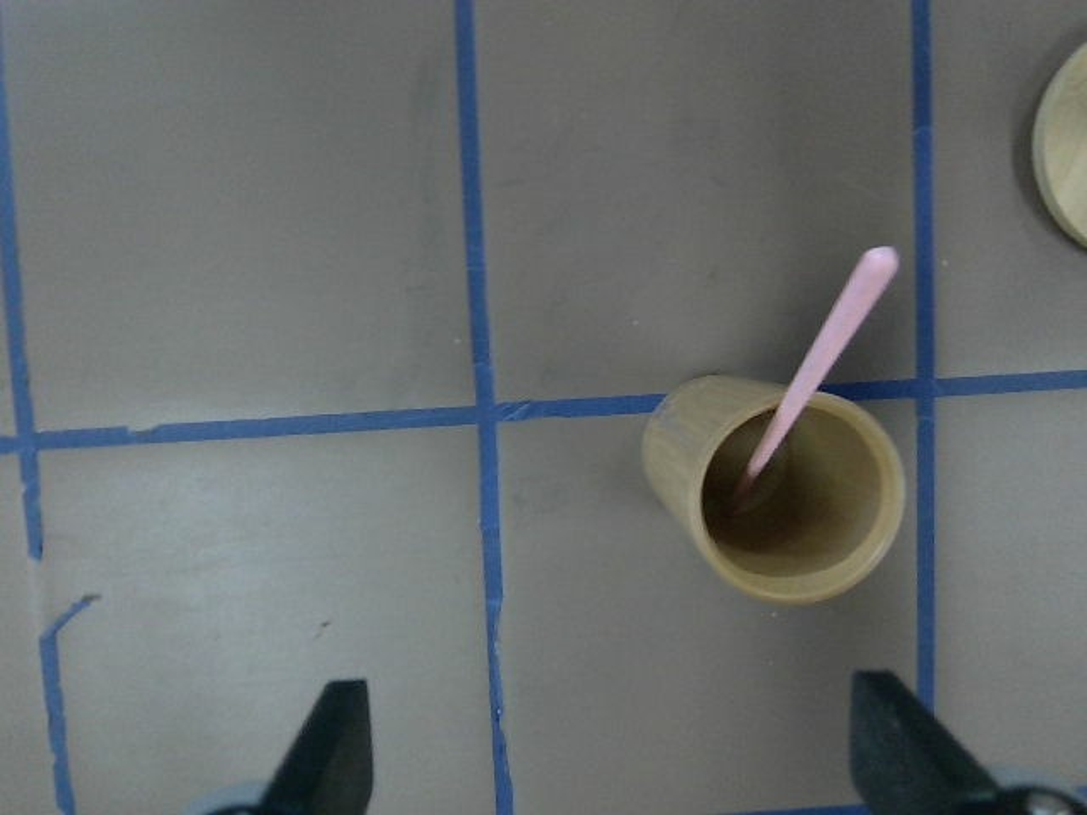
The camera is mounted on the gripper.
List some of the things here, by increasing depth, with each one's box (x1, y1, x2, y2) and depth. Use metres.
- pink stick: [730, 246, 898, 511], 0.211 m
- beige cup: [642, 375, 905, 604], 0.357 m

